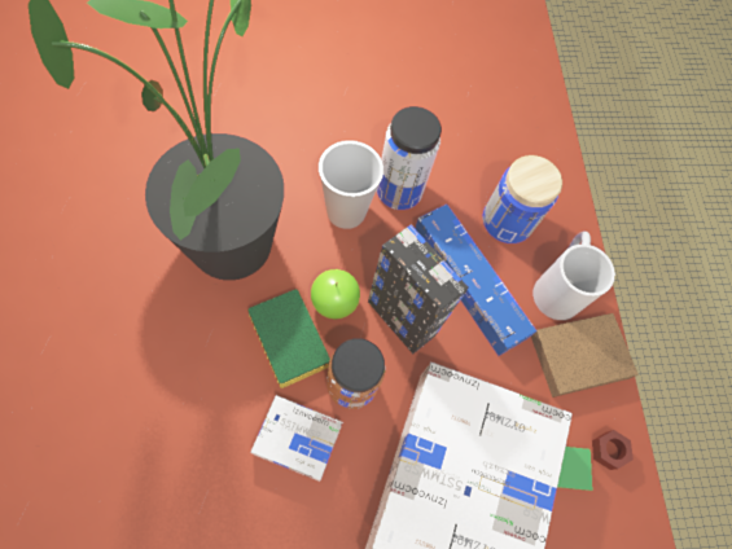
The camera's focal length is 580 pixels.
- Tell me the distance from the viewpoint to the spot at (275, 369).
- 67cm
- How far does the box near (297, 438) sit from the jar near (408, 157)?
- 34cm
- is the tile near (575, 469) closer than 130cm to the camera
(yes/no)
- yes
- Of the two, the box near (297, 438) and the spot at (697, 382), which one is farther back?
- the spot at (697, 382)
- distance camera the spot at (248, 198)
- 63cm
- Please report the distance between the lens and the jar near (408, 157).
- 68cm
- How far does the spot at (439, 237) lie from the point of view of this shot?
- 74cm
